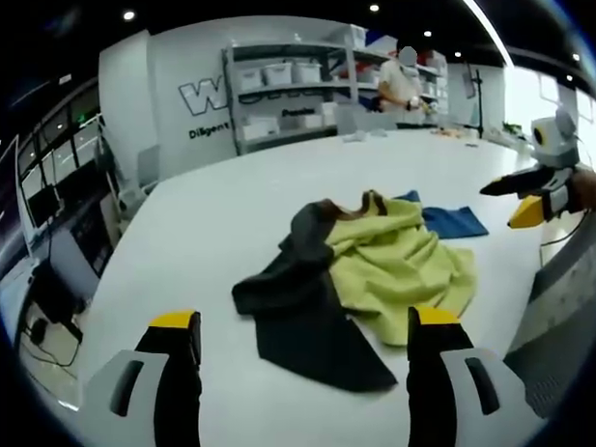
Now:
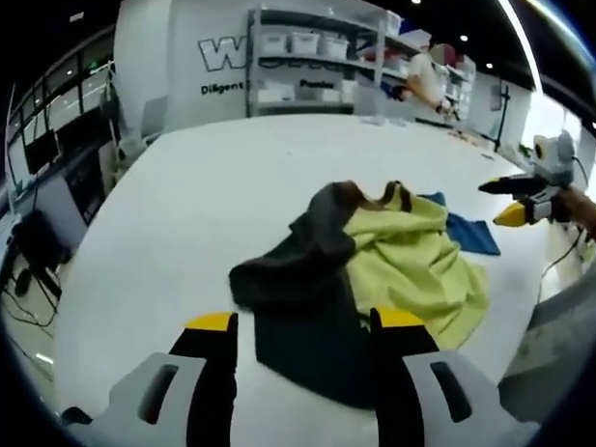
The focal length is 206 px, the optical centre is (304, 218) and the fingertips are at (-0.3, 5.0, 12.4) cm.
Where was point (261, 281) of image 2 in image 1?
[256, 293]
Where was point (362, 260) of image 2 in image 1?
[343, 263]
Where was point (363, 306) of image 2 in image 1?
[346, 302]
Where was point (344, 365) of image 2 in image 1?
[335, 353]
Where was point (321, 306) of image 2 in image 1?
[309, 306]
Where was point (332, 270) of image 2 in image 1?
[314, 275]
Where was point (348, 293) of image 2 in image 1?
[331, 293]
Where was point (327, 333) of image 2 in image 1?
[317, 328]
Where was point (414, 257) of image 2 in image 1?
[391, 252]
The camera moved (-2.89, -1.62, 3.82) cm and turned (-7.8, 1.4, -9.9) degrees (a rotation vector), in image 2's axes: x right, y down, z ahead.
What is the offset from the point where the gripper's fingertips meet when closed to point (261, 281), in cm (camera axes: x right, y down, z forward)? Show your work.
In image 1: (256, 293)
Lens distortion: too large to triangulate
Depth by eye ~ 19.3 cm
Right of the camera ~ -4.3 cm
Down from the camera ~ 6.2 cm
From the fingertips = (right, down, depth) - fingertips = (-4.3, 6.2, 19.3) - (-0.3, 5.0, 12.4) = (-4.0, 1.2, 6.9) cm
Is that point where the fingertips would close? no
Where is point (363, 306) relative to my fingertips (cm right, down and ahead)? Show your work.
In image 1: (346, 302)
Lens distortion: too large to triangulate
Depth by eye ~ 17.8 cm
Right of the camera ~ 5.7 cm
Down from the camera ~ 8.5 cm
From the fingertips = (right, down, depth) - fingertips = (5.7, 8.5, 17.8) - (-0.3, 5.0, 12.4) = (6.0, 3.5, 5.4) cm
Is that point where the fingertips would close? no
